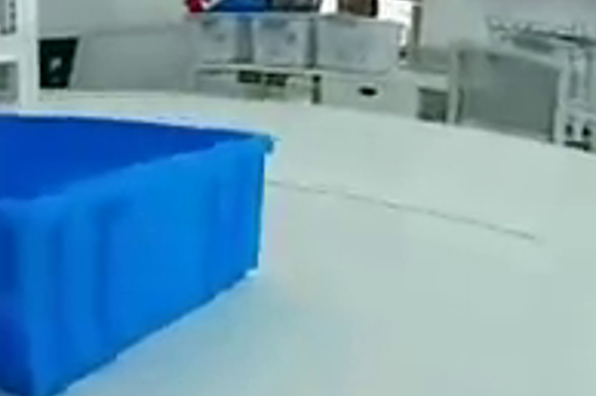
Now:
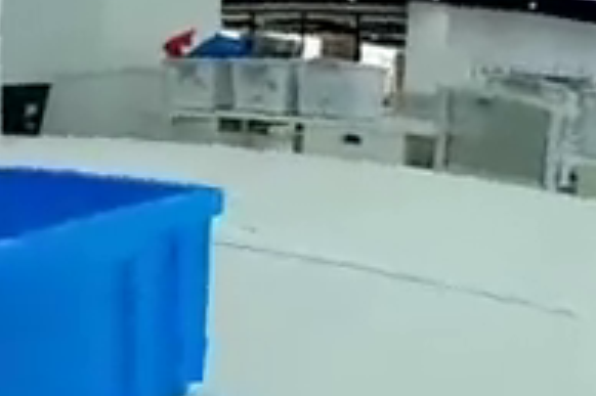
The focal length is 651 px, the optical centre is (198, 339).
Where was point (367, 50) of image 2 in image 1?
[383, 2]
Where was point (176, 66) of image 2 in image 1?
[198, 20]
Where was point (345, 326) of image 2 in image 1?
[356, 240]
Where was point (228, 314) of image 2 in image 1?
[268, 231]
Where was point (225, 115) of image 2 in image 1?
[245, 67]
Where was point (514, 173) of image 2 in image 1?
[524, 127]
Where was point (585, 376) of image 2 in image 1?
[536, 277]
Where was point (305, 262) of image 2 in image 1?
[325, 196]
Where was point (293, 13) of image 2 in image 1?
out of view
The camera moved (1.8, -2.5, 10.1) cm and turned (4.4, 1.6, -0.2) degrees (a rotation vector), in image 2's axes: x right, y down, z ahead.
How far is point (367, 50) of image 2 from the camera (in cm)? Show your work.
Same point in image 1: (383, 2)
Lens distortion: too large to triangulate
Depth by eye ~ 548.8 cm
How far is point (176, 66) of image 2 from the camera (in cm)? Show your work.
Same point in image 1: (198, 20)
Lens distortion: too large to triangulate
Depth by eye ~ 260.3 cm
